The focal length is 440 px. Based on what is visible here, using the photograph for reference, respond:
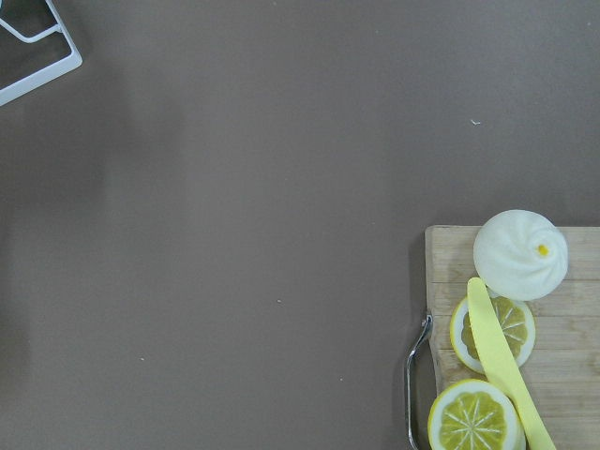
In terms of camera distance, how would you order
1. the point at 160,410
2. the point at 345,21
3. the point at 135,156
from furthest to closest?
the point at 345,21 > the point at 135,156 > the point at 160,410

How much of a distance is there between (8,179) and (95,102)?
0.080 meters

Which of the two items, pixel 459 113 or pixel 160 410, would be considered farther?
pixel 459 113

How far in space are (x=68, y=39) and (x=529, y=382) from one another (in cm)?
39.3

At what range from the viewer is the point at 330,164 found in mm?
317

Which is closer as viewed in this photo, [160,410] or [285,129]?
[160,410]

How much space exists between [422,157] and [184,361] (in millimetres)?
222

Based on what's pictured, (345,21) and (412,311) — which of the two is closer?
(412,311)

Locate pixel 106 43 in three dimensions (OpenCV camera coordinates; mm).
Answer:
(-143, -136, 321)

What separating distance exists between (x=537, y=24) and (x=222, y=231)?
0.963 ft

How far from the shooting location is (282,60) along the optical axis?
1.071 feet

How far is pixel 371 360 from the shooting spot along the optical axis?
29.9 cm

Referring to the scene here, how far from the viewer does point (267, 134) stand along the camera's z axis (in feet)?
1.042

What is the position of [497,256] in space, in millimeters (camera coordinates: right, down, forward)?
(122, 18, 270)

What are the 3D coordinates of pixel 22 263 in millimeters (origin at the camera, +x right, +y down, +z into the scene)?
(-189, 25, 296)

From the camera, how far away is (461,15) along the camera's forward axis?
339 millimetres

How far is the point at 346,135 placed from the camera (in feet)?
1.053

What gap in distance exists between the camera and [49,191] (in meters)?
0.304

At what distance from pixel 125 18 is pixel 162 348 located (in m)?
0.242

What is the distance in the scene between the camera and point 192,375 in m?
0.291

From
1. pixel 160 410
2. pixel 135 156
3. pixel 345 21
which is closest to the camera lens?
pixel 160 410

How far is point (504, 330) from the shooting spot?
28.8 cm

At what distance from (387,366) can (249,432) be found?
0.102 meters
